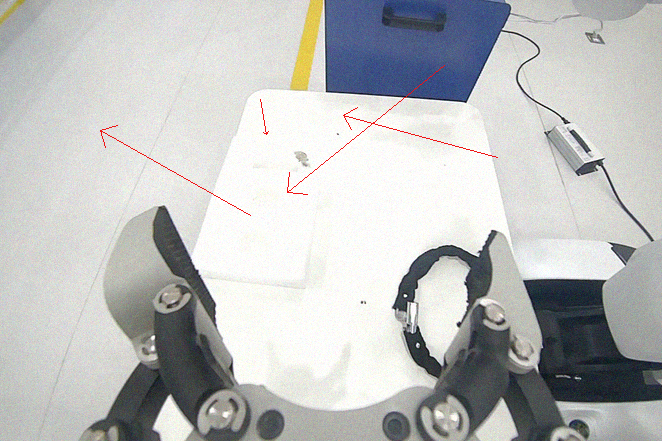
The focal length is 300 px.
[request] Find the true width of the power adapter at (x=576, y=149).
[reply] 15.6 cm.
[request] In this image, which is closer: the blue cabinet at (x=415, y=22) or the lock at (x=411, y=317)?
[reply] The lock.
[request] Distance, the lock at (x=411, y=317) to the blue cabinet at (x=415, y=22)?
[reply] 61.7 cm.
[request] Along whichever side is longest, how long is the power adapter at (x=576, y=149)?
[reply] 29.5 cm.
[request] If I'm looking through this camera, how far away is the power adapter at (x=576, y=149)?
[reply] 142.4 cm.
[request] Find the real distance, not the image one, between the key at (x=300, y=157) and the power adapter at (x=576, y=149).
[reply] 152.6 cm.
